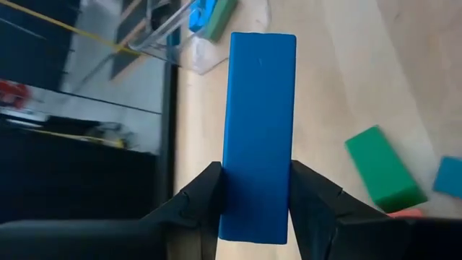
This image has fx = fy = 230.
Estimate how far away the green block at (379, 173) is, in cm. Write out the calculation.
Actual span: about 2.9 cm
Edge pixels: (364, 183), (401, 161)
Span in pixels = sqrt((401 - 364)^2 + (183 - 161)^2) = 43 px
Depth = focal length * actual span / span in pixels = 230 * 2.9 / 43 = 15.5 cm
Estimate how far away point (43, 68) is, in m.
3.91
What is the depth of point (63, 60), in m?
4.20
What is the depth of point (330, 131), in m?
0.22
